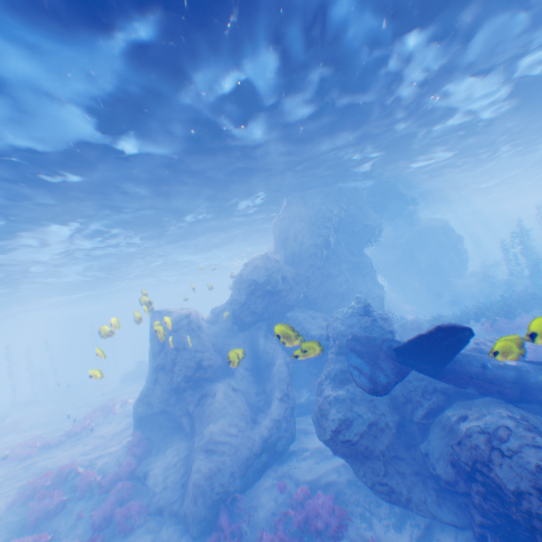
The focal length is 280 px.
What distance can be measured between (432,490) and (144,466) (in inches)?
461

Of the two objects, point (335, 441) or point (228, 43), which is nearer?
point (228, 43)

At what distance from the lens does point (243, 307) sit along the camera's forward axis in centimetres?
1569

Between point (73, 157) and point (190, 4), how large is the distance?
23.4 ft

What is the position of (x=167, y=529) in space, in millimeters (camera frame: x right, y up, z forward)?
(-3840, -9602, 10527)

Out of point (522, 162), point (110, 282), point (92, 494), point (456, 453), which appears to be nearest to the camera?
point (456, 453)

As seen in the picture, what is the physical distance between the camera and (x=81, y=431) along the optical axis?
19.4 metres

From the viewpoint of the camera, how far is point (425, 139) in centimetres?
1627

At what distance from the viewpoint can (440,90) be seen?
11.8m

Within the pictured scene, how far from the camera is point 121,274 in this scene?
34395mm

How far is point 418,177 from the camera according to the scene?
2351 centimetres

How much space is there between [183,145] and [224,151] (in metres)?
1.86

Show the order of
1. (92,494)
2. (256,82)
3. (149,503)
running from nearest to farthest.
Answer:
(256,82)
(149,503)
(92,494)

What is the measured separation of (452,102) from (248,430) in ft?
56.8

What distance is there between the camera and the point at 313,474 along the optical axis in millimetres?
11303

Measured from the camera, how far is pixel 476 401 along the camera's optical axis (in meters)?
8.83

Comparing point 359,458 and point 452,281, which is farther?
point 452,281

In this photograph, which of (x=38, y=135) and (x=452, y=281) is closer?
(x=38, y=135)

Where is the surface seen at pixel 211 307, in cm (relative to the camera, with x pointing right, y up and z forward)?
(-374, -232, 1783)

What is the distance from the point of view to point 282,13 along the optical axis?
23.0ft

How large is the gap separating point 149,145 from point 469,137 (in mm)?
18528

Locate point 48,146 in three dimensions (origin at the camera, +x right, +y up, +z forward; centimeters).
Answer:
(-746, 418, 969)

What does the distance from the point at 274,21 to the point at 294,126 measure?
191 inches
